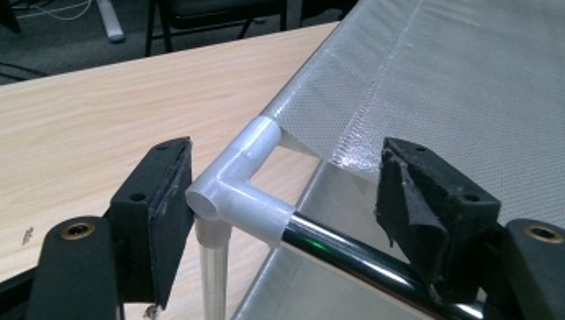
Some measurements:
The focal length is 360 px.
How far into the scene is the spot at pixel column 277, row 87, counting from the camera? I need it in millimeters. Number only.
451
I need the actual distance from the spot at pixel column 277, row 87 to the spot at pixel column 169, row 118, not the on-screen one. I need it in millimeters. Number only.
145
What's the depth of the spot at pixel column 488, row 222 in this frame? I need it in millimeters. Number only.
72
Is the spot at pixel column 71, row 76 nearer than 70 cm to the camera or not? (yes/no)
yes
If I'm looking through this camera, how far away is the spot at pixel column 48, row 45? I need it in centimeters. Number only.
148.8
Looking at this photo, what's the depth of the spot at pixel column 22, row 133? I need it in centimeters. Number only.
33.3
